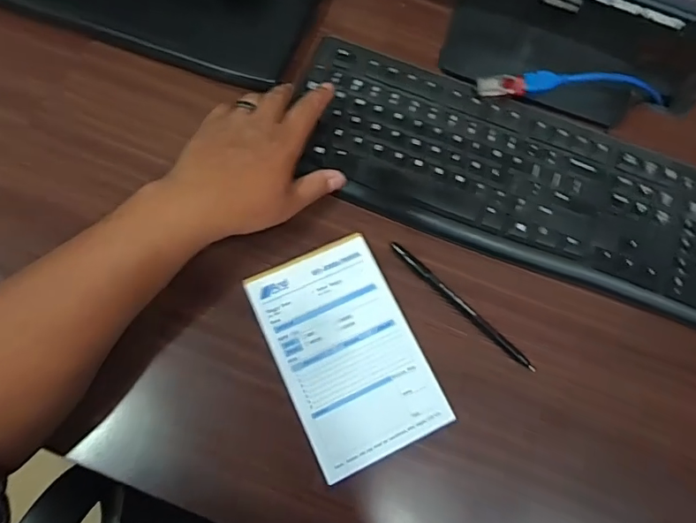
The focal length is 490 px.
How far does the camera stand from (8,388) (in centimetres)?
31.1

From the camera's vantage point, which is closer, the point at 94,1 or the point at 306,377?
the point at 306,377

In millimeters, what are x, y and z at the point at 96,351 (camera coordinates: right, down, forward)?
(-175, 63, 345)

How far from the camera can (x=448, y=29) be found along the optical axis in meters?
0.520

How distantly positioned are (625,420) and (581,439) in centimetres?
4.0

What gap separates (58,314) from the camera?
31.9cm

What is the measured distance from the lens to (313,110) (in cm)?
40.5

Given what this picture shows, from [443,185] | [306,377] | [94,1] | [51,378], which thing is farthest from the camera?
[94,1]

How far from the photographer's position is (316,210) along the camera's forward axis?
0.431m

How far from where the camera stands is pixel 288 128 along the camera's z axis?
390mm

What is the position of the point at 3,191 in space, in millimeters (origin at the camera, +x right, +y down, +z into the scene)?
(-298, -61, 426)

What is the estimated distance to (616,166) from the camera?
44.7 centimetres

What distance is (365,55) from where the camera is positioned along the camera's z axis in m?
0.476

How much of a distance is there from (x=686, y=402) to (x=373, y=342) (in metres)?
0.263

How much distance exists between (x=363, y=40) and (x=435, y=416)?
36.7 cm

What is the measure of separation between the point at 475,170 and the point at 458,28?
0.185m

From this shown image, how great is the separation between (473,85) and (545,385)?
10.88 inches

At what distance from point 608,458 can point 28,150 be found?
56.3 centimetres

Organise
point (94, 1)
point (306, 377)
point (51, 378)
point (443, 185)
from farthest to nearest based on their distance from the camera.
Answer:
point (94, 1) > point (443, 185) > point (306, 377) > point (51, 378)

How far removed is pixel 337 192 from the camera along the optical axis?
0.427m

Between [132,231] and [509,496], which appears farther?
[509,496]

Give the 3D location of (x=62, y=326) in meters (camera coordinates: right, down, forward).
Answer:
(-0.185, 0.042, 0.320)

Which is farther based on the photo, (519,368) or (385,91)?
(385,91)
